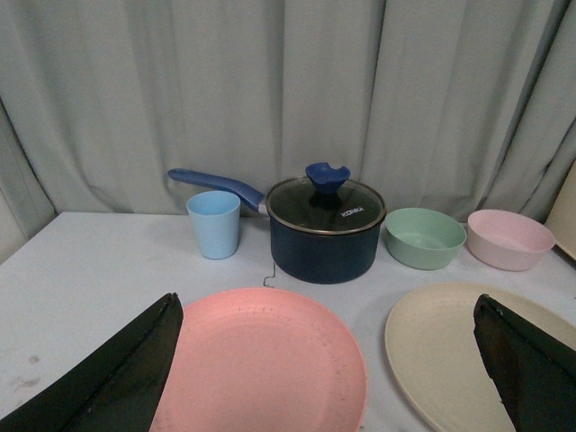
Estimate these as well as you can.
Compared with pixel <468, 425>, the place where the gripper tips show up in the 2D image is higher.
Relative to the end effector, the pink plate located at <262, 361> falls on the left.
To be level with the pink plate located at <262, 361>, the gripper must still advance 0.181 m.
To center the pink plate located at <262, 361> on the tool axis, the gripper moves 0.036 m to the left and 0.254 m down.
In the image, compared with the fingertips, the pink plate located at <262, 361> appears lower.
